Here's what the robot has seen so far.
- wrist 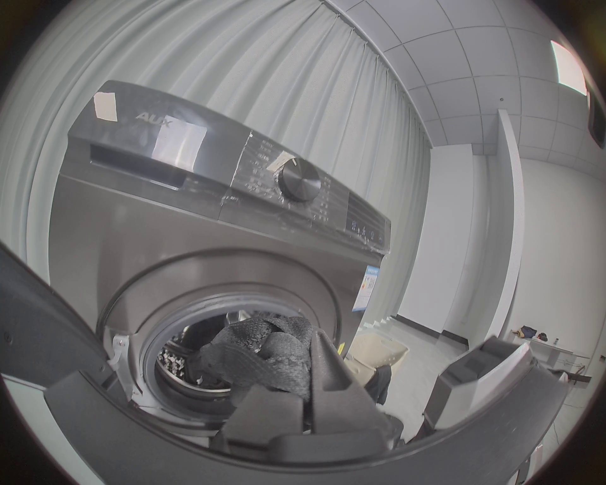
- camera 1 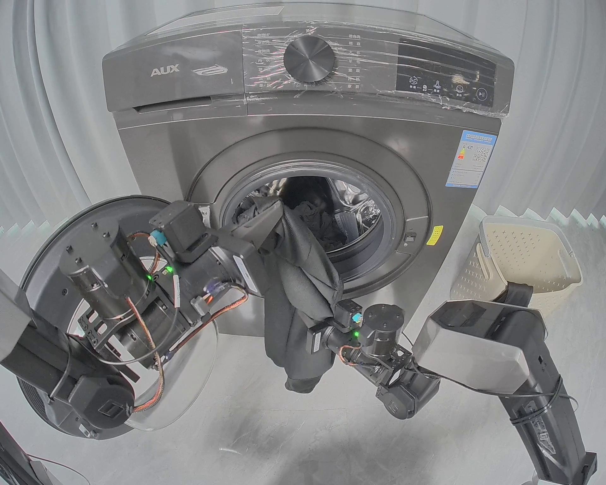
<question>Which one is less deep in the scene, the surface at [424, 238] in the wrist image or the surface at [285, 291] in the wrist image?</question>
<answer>the surface at [285, 291] in the wrist image</answer>
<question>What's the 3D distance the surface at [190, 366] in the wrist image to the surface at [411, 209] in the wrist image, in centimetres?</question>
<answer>about 230.8 cm</answer>
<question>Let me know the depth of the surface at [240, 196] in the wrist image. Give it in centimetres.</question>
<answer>about 17.5 cm</answer>
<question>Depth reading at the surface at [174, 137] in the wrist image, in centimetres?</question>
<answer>about 12.4 cm</answer>
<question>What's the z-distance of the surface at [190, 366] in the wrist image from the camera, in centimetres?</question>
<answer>about 35.6 cm</answer>
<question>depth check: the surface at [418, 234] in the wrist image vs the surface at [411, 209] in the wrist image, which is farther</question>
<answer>the surface at [418, 234] in the wrist image</answer>
